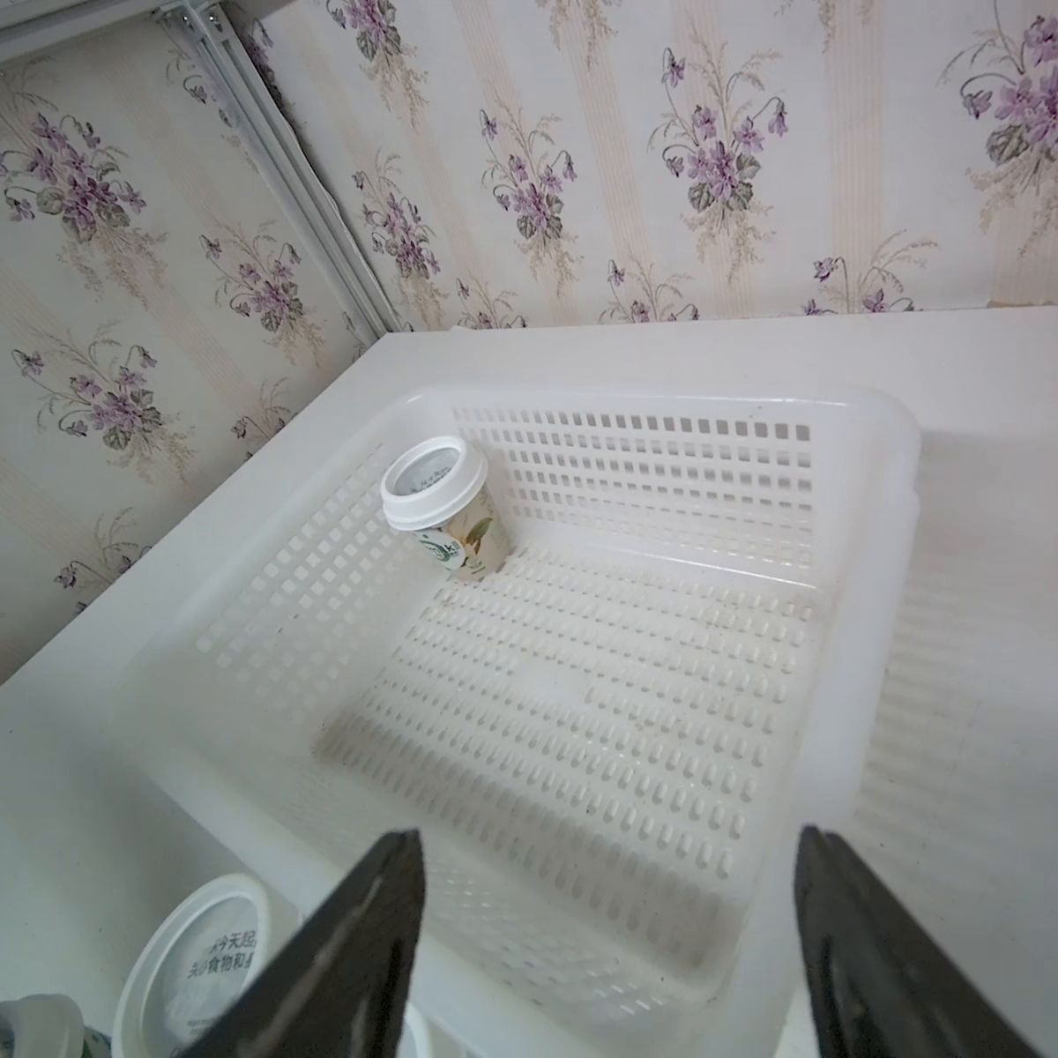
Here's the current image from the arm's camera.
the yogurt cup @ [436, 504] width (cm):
6
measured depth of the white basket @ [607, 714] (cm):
32
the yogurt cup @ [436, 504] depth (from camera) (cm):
38
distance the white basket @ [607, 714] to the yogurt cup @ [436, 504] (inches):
6
